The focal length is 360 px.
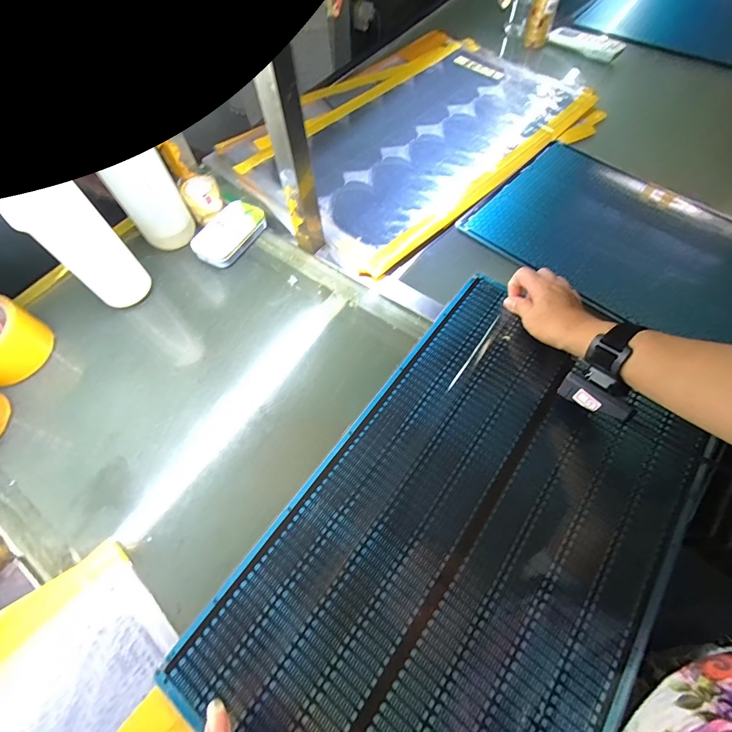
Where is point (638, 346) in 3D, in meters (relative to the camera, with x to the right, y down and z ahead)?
(0.252, -0.018, 0.332)

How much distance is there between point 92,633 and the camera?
31.6 cm

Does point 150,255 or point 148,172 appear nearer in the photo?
point 148,172

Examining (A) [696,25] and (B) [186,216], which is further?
(A) [696,25]

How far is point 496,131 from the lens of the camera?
63.4 cm

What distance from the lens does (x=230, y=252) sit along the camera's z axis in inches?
20.09

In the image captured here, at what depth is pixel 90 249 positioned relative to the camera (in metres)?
0.42

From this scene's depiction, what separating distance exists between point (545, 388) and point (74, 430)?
54.8 cm

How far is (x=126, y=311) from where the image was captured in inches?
18.85

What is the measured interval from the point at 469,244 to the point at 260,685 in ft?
1.84

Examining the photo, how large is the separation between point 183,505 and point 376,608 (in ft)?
0.71

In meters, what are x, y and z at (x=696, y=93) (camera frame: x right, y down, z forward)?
(0.703, -0.581, 0.764)

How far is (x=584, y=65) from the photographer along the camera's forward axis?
29.82 inches

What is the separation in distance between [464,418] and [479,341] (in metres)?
0.11

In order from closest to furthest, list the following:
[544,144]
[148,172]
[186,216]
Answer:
[148,172], [186,216], [544,144]

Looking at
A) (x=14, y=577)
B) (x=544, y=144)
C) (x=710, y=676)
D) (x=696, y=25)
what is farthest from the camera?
(x=696, y=25)

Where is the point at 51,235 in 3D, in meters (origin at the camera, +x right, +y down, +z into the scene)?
(-0.337, -0.140, 0.385)

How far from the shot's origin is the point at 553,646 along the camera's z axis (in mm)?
315

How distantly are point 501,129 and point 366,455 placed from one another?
619mm

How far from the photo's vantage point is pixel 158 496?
0.38m

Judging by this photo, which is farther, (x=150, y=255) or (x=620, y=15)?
(x=620, y=15)

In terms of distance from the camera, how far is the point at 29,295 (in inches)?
19.13

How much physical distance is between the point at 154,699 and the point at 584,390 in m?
0.49
